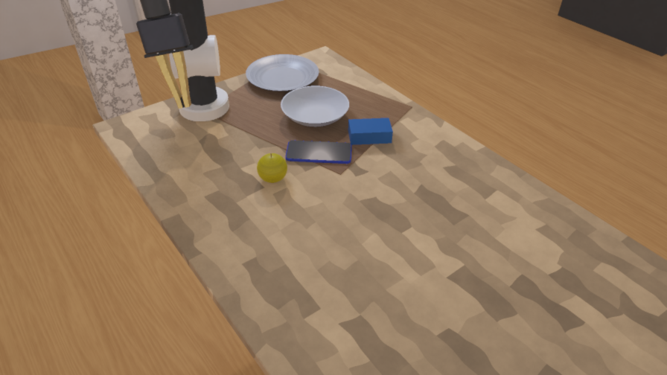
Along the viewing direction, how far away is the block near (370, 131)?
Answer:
The camera is 1.27 meters from the block near (370, 131).
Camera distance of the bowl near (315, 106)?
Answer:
Around 1.40 meters.
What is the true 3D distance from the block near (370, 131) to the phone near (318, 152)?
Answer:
It's about 0.14 meters.
